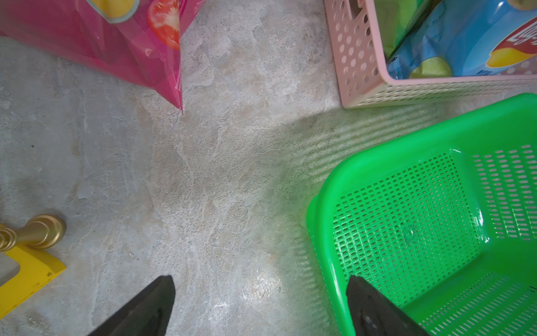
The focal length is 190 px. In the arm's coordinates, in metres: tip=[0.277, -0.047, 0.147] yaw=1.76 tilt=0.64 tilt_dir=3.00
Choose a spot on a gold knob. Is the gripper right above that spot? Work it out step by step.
Gold knob: at (42, 232)
Where the gripper would land: (236, 234)
Error right in the image ≈ -0.178 m
Error up in the image ≈ 0.011 m
Image right, in the arm's axes = (cos(yaw), sin(yaw)) = (cos(1.76), sin(1.76)) = (-0.188, 0.982)
Image up, in the arm's axes = (-sin(yaw), cos(yaw)) = (-0.982, -0.188)
Move = error right * image right + error up * image up = -0.178 * (-0.188, 0.982) + 0.011 * (-0.982, -0.188) = (0.023, -0.177) m
Goal = tip + move = (0.277, -0.047) + (0.023, -0.177) = (0.300, -0.224) m
Length of the move = sqrt(0.023^2 + (-0.177)^2) = 0.178 m
Lined up (within 0.02 m)? 0.178 >= 0.02, so no
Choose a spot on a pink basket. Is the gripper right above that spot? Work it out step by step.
Pink basket: at (368, 86)
Where the gripper would land: (236, 234)
Error right in the image ≈ 0.149 m
Error up in the image ≈ 0.164 m
Image right, in the arm's axes = (cos(yaw), sin(yaw)) = (cos(1.76), sin(1.76)) = (-0.188, 0.982)
Image up, in the arm's axes = (-sin(yaw), cos(yaw)) = (-0.982, -0.188)
Move = error right * image right + error up * image up = 0.149 * (-0.188, 0.982) + 0.164 * (-0.982, -0.188) = (-0.189, 0.115) m
Goal = tip + move = (0.277, -0.047) + (-0.189, 0.115) = (0.088, 0.068) m
Length of the move = sqrt((-0.189)^2 + 0.115^2) = 0.221 m
Lined up (within 0.02 m)? 0.221 >= 0.02, so no
